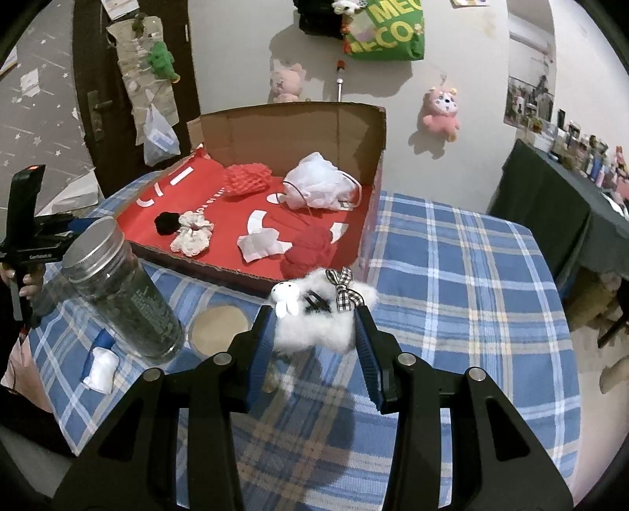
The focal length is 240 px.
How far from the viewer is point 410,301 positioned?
0.221 meters

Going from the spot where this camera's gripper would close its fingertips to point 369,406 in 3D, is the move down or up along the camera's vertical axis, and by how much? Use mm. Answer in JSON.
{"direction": "down", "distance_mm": 79}

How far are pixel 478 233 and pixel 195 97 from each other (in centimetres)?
167.6

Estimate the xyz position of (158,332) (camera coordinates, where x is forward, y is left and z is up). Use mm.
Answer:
(164, 128, -68)

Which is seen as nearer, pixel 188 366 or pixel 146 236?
pixel 188 366

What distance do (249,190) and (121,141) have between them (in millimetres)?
1079

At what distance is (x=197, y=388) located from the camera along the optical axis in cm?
6.0

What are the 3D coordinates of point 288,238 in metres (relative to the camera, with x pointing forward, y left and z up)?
(0.301, 0.029, 0.016)

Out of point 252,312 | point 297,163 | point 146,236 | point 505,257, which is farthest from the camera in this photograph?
point 297,163

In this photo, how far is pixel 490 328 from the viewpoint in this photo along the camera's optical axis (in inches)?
7.16

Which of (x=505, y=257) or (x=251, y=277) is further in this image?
(x=505, y=257)

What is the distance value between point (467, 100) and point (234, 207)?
113.9 cm

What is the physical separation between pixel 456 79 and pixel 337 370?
1.228 metres

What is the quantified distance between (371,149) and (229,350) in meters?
0.356

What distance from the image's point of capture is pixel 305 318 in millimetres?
119

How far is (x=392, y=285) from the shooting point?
0.780 feet

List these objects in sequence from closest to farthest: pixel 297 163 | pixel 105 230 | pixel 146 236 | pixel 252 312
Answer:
pixel 105 230, pixel 252 312, pixel 146 236, pixel 297 163

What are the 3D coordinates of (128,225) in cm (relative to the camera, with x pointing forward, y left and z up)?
(30.2, 29.0, 4.0)

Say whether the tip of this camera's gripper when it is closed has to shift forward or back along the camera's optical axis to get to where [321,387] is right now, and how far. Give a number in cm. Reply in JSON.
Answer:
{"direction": "forward", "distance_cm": 3.6}

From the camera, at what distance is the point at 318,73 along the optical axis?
97.3 centimetres

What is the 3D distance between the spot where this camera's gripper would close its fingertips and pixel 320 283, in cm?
1.9

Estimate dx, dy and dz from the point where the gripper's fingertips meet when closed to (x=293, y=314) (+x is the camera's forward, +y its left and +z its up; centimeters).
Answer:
(-0.7, 1.1, 0.4)

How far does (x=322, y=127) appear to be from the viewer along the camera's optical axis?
1.166 ft

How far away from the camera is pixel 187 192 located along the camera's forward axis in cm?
39.3

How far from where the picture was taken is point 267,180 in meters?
0.379

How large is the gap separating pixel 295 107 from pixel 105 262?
349 millimetres

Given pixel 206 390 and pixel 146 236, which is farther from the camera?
pixel 146 236
